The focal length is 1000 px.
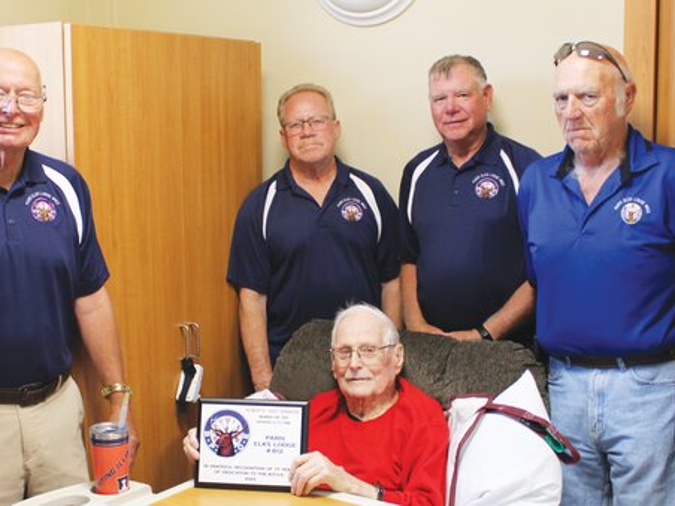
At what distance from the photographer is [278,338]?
3.26 metres

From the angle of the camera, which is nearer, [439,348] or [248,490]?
[248,490]

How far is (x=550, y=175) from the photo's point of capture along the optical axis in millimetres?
2697

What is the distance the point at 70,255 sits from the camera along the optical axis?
8.37ft

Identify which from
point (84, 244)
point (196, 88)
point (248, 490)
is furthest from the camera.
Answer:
point (196, 88)

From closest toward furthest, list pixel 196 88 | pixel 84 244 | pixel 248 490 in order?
pixel 248 490, pixel 84 244, pixel 196 88

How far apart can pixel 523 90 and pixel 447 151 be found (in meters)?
0.36

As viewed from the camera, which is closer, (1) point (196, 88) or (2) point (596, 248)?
(2) point (596, 248)

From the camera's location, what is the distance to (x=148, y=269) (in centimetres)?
302

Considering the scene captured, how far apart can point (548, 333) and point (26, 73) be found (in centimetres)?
149

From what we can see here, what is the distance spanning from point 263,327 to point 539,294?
99 centimetres

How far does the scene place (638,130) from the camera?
2720 millimetres

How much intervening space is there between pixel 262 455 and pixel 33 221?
2.79ft

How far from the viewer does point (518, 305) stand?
9.74ft

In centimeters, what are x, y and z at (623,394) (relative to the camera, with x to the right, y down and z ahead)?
(70, 35, 252)

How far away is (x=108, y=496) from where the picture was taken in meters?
2.11

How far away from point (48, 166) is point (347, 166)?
3.52 ft

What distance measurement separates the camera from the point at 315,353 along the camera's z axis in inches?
111

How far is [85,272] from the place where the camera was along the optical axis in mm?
2637

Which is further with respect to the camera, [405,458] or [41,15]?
[41,15]

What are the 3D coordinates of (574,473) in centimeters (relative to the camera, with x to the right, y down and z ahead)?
(61, 57, 264)

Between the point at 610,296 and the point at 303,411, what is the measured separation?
833mm

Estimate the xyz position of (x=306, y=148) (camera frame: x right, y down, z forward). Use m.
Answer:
(-0.10, -0.33, 3.19)
